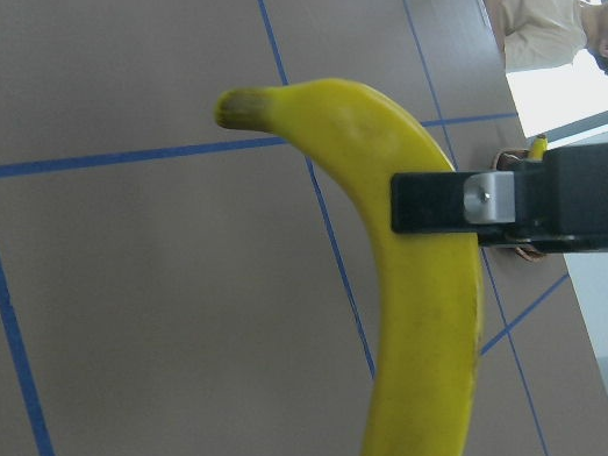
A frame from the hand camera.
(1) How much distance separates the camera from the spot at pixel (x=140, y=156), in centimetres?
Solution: 51.5 cm
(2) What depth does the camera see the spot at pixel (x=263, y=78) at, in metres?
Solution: 0.667 m
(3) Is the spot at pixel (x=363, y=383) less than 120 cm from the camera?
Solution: Yep
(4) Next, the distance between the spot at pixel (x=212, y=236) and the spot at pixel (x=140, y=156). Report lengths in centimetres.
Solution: 10.8 cm
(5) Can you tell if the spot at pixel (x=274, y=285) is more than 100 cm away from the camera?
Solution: Nope
